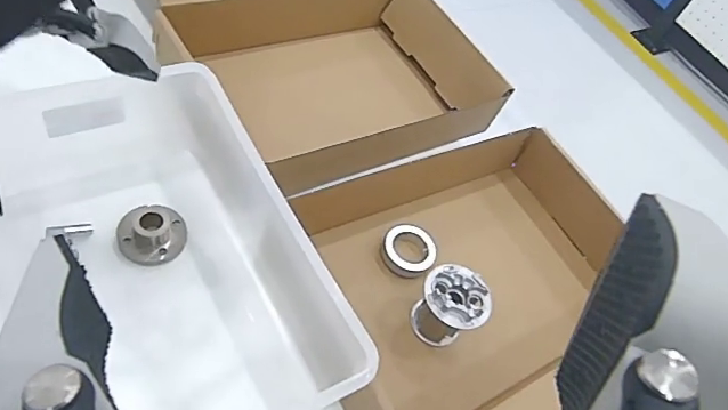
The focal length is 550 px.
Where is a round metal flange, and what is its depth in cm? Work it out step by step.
Position in the image: (153, 231)
Opposite edges: (116, 235), (186, 235)
Size in pixels = 186 - 116 = 70 px
True size: about 5.2 cm
Distance = focal length * true size / size in pixels = 550 * 5.2 / 70 = 40.9 cm
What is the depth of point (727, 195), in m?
1.40
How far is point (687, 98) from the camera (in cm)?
164.0
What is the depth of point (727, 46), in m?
1.68
